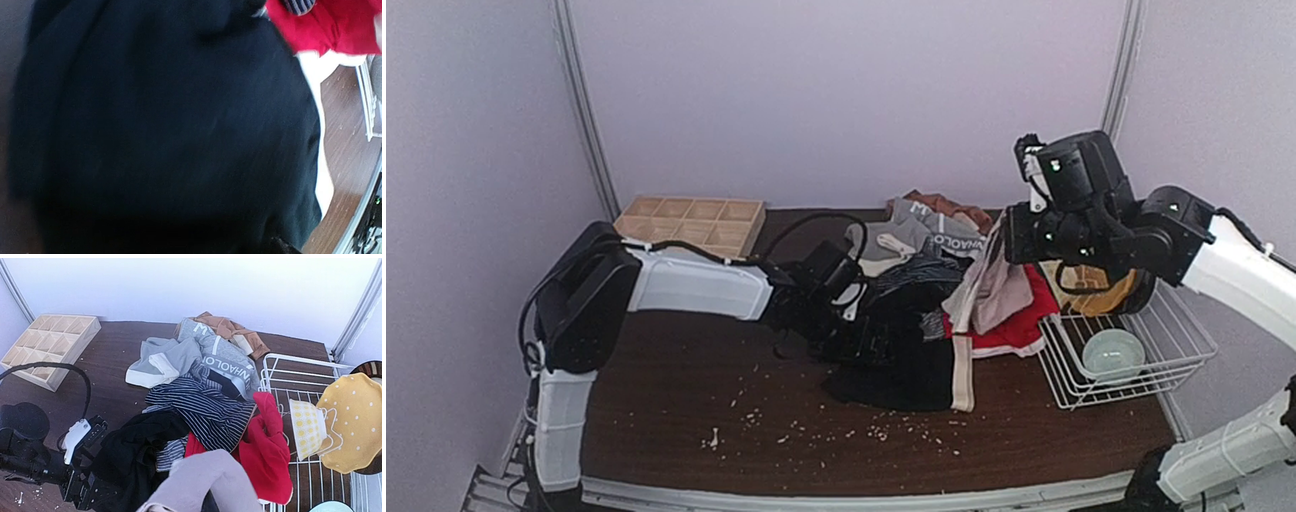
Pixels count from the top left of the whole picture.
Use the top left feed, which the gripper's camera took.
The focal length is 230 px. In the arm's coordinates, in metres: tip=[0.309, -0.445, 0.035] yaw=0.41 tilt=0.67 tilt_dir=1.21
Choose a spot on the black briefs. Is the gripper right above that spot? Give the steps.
Black briefs: pixel (167, 122)
Going straight down, the gripper lands at: (154, 233)
Gap right in the picture ≈ 0.007 m
Gap up in the picture ≈ 0.059 m
Picture right, in the arm's axes = (cos(yaw), sin(yaw)) = (cos(0.41), sin(0.41)) = (0.917, 0.399)
Picture up, in the arm's axes = (-sin(yaw), cos(yaw)) = (-0.399, 0.917)
Move = gap right × picture right + gap up × picture up = 0.007 × (0.917, 0.399) + 0.059 × (-0.399, 0.917) = (-0.017, 0.057) m
Goal = tip + move = (0.309, -0.445) + (-0.017, 0.057) = (0.292, -0.388) m
Length of the move = √((-0.017)² + 0.057²) = 0.059 m
Lined up (within 0.02 m)? 0.059 ≥ 0.02, so no
